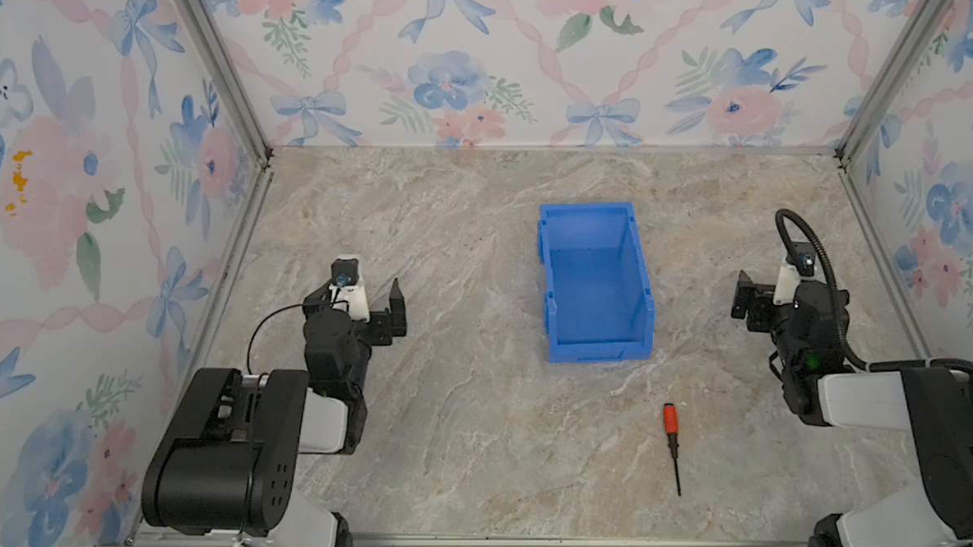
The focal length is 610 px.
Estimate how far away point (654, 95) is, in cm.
116.0
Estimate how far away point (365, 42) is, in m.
1.07
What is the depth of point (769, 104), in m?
1.18
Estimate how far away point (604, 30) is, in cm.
105.3
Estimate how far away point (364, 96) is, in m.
1.16
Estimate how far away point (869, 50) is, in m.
1.08
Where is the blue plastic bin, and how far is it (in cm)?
(597, 295), 101.4 cm
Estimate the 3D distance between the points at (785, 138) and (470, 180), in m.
0.64
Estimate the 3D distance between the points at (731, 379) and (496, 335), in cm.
36.6
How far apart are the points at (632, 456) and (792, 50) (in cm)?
74.2
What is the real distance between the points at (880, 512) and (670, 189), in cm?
66.6
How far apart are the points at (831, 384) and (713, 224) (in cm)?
46.2
